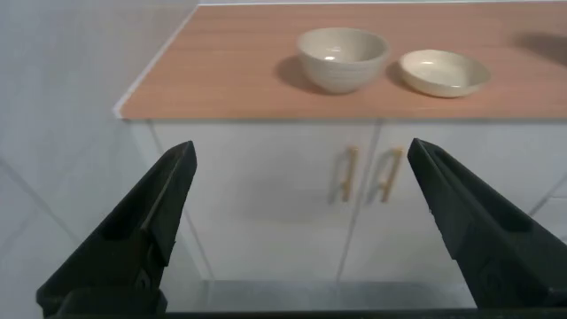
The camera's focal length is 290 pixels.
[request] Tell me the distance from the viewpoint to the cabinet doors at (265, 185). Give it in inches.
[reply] Roughly 23.8 in from the viewpoint.
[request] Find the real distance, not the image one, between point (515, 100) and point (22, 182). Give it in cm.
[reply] The distance is about 69.3 cm.
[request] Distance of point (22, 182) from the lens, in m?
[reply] Somewhere near 0.303 m.
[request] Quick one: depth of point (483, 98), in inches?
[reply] 18.9 in, roughly.
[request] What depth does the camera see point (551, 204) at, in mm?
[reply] Roughly 623 mm.
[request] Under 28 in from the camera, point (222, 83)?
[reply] yes
